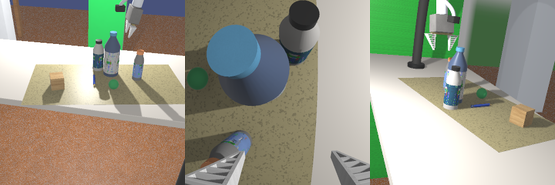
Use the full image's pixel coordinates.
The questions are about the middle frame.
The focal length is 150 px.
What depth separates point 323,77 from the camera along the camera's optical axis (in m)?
0.273

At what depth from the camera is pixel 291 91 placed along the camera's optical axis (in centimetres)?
27.4

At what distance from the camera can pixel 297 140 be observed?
0.272m

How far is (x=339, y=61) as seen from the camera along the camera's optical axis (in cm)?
27.3

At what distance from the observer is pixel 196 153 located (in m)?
0.279

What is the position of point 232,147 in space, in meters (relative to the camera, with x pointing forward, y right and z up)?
(0.188, -0.061, -0.073)

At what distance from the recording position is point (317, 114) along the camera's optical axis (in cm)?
27.2

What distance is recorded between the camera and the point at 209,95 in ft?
0.917

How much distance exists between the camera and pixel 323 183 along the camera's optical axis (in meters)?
0.268

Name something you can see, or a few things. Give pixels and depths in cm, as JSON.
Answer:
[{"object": "ball", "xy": [197, 78], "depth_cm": 24.1}, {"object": "bottle", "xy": [242, 59], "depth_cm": 7.7}]
